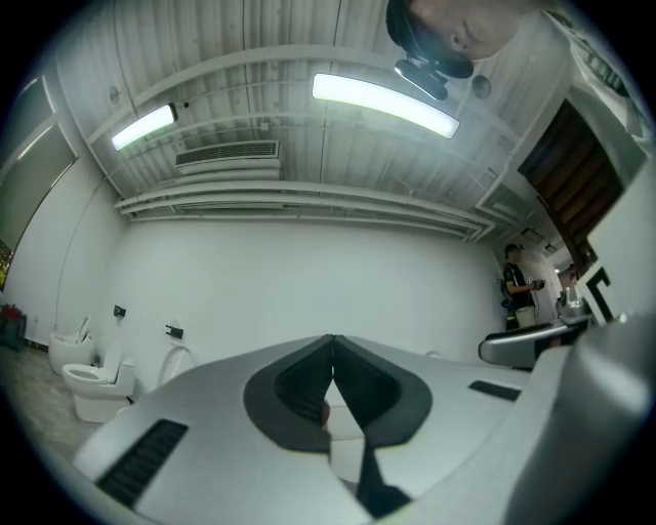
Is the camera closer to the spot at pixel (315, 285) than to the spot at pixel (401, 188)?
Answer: Yes
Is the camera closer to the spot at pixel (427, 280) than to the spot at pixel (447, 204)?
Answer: Yes
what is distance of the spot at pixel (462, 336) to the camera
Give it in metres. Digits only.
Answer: 1.32
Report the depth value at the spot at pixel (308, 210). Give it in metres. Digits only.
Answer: 1.85
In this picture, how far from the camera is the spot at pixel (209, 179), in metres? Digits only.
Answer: 1.38
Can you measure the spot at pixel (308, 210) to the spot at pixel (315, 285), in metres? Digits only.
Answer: 0.96
